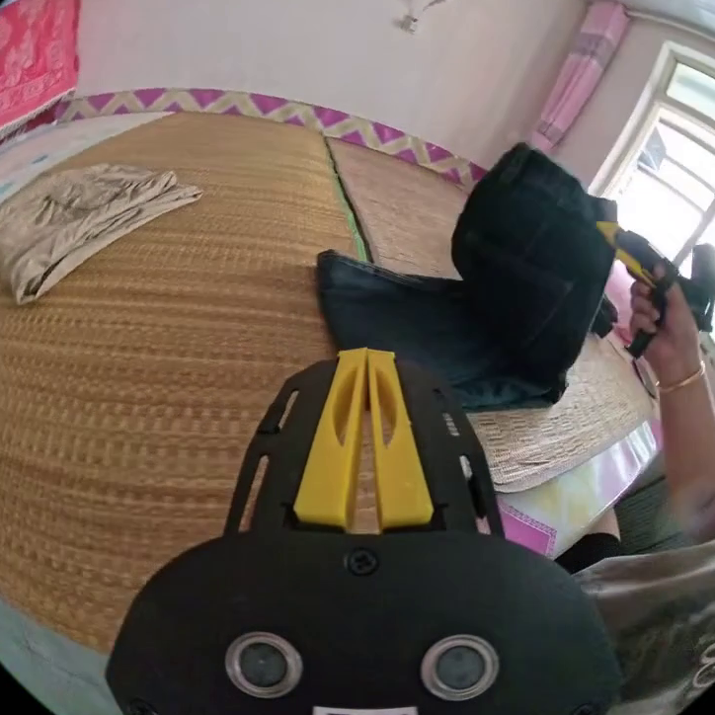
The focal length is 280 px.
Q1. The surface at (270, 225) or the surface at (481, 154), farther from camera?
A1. surface at (481, 154)

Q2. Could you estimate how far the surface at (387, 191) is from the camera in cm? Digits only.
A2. 98

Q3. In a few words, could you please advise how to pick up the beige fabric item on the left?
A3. Pinch a folded edge and lift gently.

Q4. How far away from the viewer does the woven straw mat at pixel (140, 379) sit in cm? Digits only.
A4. 24

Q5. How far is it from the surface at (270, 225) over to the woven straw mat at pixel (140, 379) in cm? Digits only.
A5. 39

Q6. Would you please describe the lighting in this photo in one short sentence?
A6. Bright daylight comes through the window on the right, which looks overexposed.

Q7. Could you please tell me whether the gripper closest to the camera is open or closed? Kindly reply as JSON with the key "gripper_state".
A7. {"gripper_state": "closed"}

